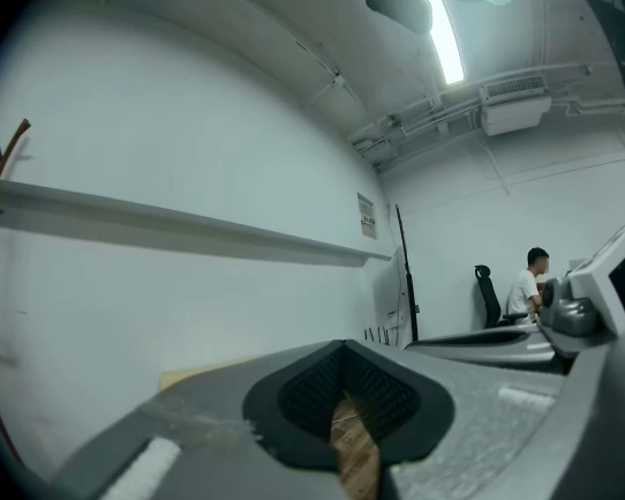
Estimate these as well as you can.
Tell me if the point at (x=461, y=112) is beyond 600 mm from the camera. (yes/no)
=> Yes.
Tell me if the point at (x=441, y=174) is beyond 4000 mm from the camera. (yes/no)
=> No.
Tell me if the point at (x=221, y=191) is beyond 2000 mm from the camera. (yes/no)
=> No.
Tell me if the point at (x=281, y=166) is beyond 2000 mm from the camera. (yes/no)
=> No.
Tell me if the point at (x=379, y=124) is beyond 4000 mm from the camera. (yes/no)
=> No.
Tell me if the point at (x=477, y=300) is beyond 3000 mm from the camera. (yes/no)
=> No.
